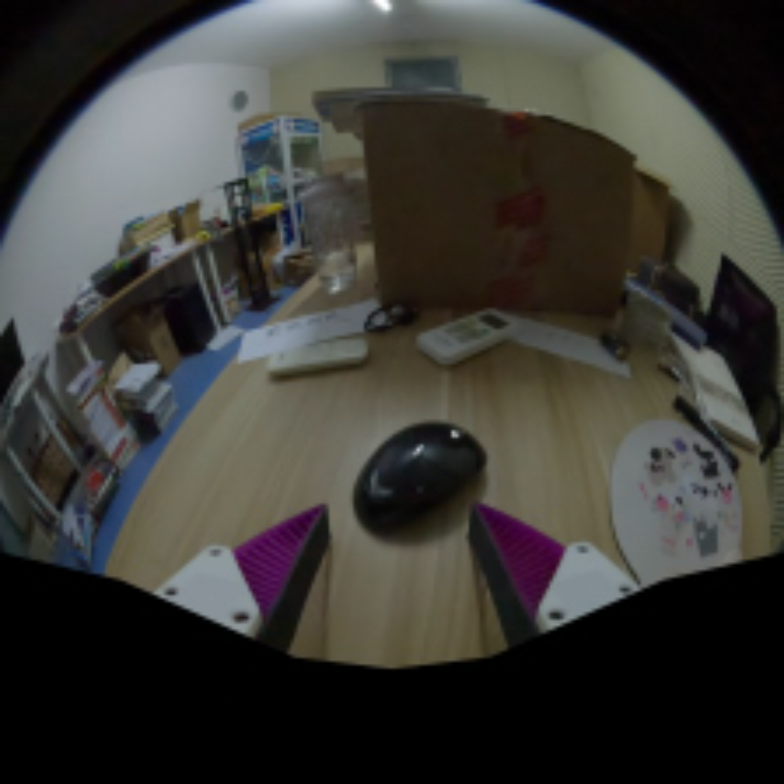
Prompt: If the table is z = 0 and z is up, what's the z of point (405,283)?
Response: 45 mm.

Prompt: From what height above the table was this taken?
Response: 201 mm.

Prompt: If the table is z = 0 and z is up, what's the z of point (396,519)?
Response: 15 mm.

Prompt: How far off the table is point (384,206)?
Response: 159 mm.

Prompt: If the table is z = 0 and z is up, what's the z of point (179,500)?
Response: 0 mm.

